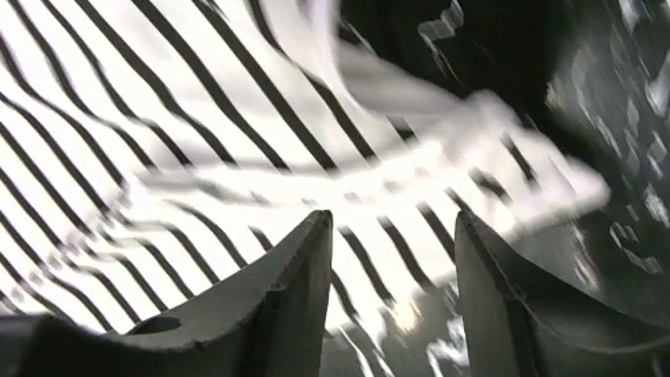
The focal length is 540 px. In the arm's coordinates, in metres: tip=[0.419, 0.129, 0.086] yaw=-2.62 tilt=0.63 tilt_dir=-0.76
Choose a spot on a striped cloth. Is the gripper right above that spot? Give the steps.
Striped cloth: pixel (160, 97)
Going straight down, the gripper lands at: (431, 154)
Offset right in the picture ≈ -0.119 m
Offset up in the picture ≈ 0.021 m
Picture right, in the arm's axes = (cos(yaw), sin(yaw)) = (cos(-2.62), sin(-2.62)) = (-0.867, -0.498)
Picture up, in the arm's axes = (-sin(yaw), cos(yaw)) = (0.498, -0.867)
Move = offset right × picture right + offset up × picture up = -0.119 × (-0.867, -0.498) + 0.021 × (0.498, -0.867) = (0.114, 0.041) m
Goal = tip + move = (0.419, 0.129) + (0.114, 0.041) = (0.533, 0.170) m
Length of the move = √(0.114² + 0.041²) = 0.121 m
Lined up (within 0.02 m)? 0.121 ≥ 0.02, so no
